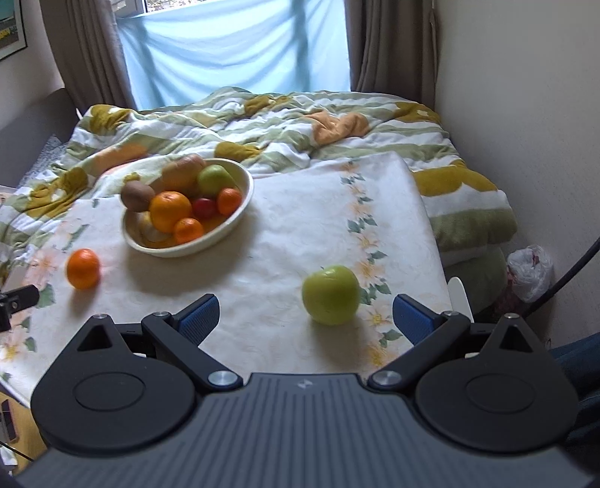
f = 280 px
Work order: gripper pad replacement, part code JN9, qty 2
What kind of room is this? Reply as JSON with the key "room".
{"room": "bedroom"}
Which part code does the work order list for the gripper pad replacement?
The work order lists part code JN9.
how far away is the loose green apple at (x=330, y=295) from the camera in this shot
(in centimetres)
22.3
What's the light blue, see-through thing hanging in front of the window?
a sheet of fabric or curtain
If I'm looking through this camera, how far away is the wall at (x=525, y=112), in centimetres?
54.1
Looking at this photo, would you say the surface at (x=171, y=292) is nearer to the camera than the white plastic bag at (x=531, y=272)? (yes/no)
yes
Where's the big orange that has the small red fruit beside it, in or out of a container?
It's in the bowl with the other fruit.
